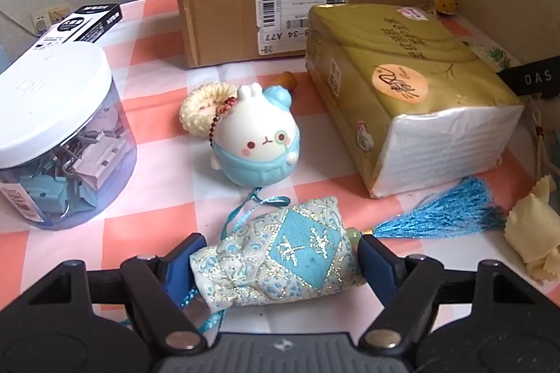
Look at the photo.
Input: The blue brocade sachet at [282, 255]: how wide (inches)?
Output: 1.5 inches
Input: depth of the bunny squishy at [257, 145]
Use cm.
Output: 16.1 centimeters
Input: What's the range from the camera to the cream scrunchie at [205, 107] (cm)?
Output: 21.7 centimeters
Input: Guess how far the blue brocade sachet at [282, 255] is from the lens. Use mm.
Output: 129 millimeters
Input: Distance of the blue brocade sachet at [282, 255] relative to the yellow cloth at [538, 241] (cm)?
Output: 13.7 centimeters
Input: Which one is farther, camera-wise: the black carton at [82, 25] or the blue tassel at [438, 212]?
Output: The black carton
